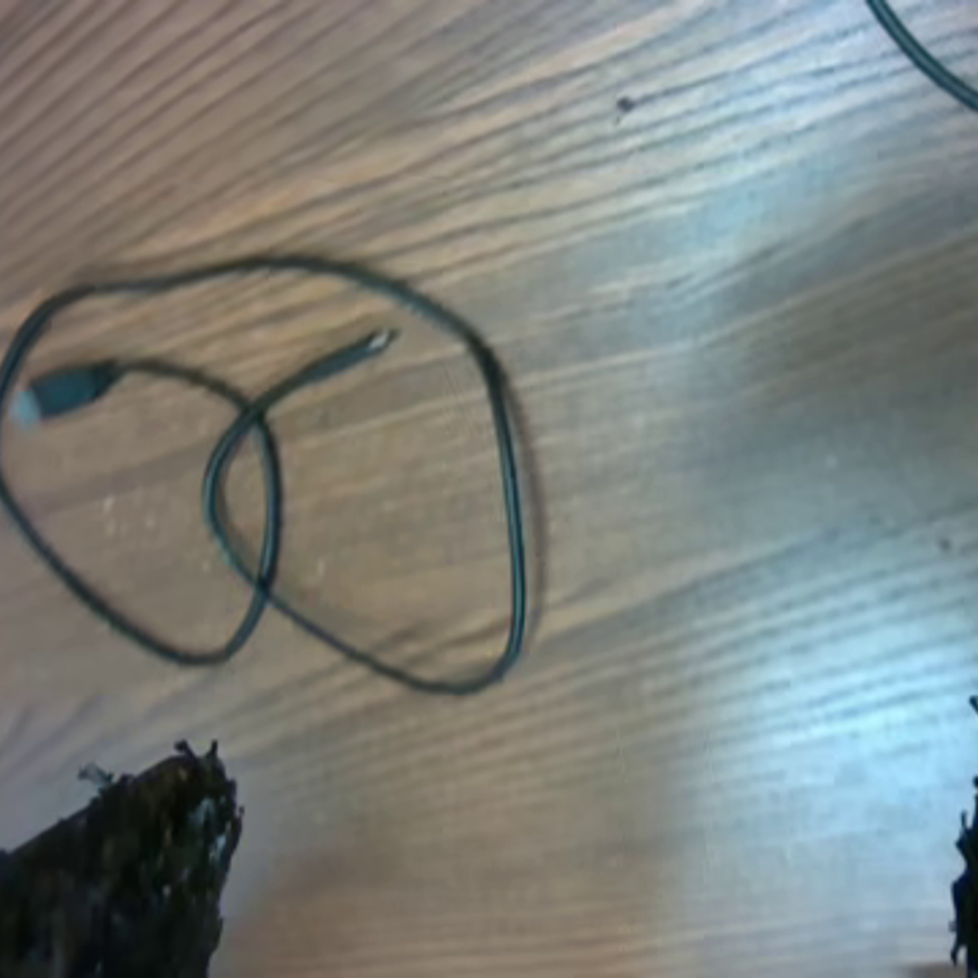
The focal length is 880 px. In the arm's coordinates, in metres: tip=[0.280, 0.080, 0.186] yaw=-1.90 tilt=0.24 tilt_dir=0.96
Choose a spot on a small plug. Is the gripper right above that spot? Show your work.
Small plug: pixel (63, 389)
Where the gripper would land: (759, 380)
Gap right in the image ~ -0.259 m
Gap up in the image ~ -0.019 m
Image right, in the arm's axes = (cos(yaw), sin(yaw)) = (cos(-1.90), sin(-1.90)) = (-0.323, -0.946)
Image up, in the arm's axes = (-sin(yaw), cos(yaw)) = (0.946, -0.323)
Move = gap right * image right + gap up * image up = -0.259 * (-0.323, -0.946) + (-0.019) * (0.946, -0.323) = (0.066, 0.251) m
New position = tip + move = (0.280, 0.080) + (0.066, 0.251) = (0.346, 0.331) m
Distance to move = sqrt(0.066**2 + 0.251**2) = 0.260 m
Lined up (within 0.02 m)? 0.260 >= 0.02, so no
